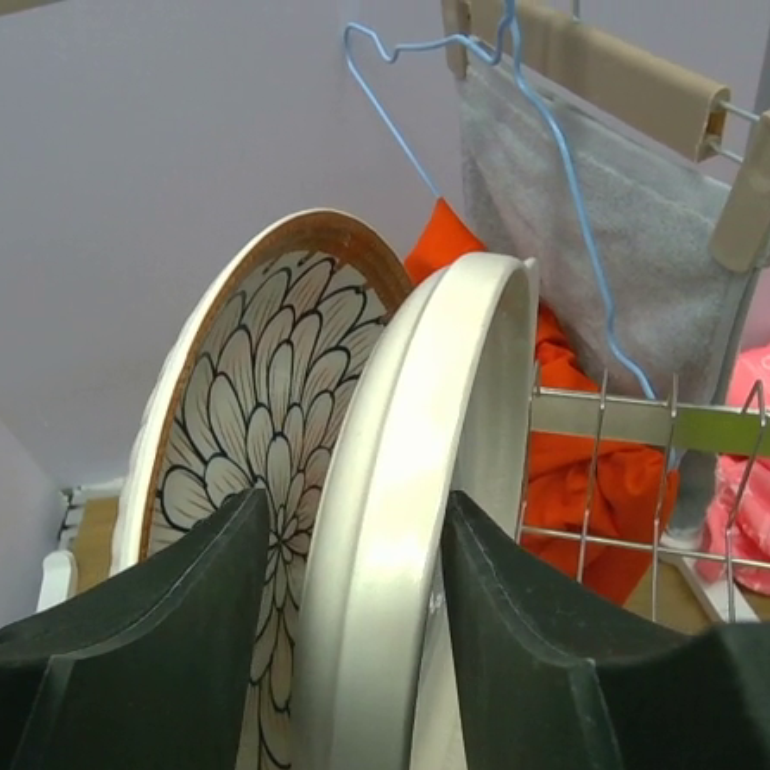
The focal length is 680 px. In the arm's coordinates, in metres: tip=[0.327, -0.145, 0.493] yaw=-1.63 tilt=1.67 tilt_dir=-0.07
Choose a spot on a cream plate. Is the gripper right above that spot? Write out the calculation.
Cream plate: at (418, 448)
Spot straight below the gripper: (352, 507)
Error right in the picture ≈ 0.016 m
Error up in the picture ≈ -0.008 m (measured parallel to the ground, though from here the point appears above the landing spot)
Picture right, in the arm's axes = (cos(yaw), sin(yaw)) = (cos(-1.63), sin(-1.63)) = (-0.059, -0.998)
Picture up, in the arm's axes = (-sin(yaw), cos(yaw)) = (0.998, -0.059)
Move = error right * picture right + error up * picture up = 0.016 * (-0.059, -0.998) + (-0.008) * (0.998, -0.059) = (-0.009, -0.015) m
New position = tip + move = (0.327, -0.145) + (-0.009, -0.015) = (0.318, -0.160) m
Length of the move = sqrt((-0.009)^2 + (-0.015)^2) = 0.017 m
Lined up (within 0.02 m)? 0.017 < 0.02, so yes
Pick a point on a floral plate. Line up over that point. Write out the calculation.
Floral plate: at (254, 380)
Spot straight below the gripper: (352, 507)
Error right in the picture ≈ -0.035 m
Error up in the picture ≈ 0.065 m
Picture right, in the arm's axes = (cos(yaw), sin(yaw)) = (cos(-1.63), sin(-1.63)) = (-0.059, -0.998)
Picture up, in the arm's axes = (-sin(yaw), cos(yaw)) = (0.998, -0.059)
Move = error right * picture right + error up * picture up = -0.035 * (-0.059, -0.998) + 0.065 * (0.998, -0.059) = (0.067, 0.031) m
New position = tip + move = (0.327, -0.145) + (0.067, 0.031) = (0.394, -0.114) m
Length of the move = sqrt(0.067^2 + 0.031^2) = 0.074 m
Lined up before the move (within 0.02 m)? 0.074 >= 0.02, so no
